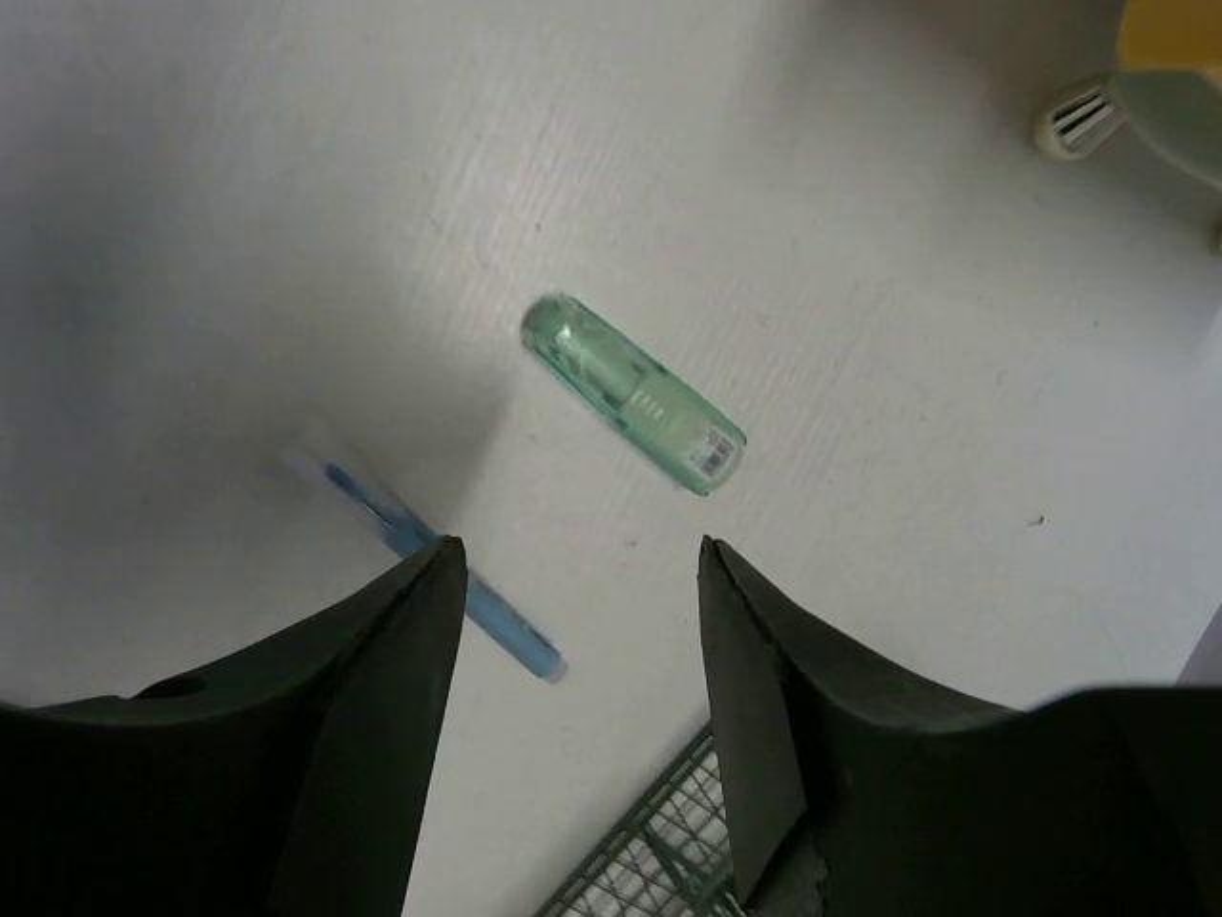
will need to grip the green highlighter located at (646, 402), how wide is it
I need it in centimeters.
My estimate is 2.3 cm.
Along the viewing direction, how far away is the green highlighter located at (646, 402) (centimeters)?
Looks like 24.0 cm.
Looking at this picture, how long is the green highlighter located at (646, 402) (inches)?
I make the green highlighter located at (646, 402) about 3.4 in.
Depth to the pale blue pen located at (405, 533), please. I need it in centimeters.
I'd say 22.8 cm.
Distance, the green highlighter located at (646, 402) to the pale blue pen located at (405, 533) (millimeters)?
Straight line: 85 mm.
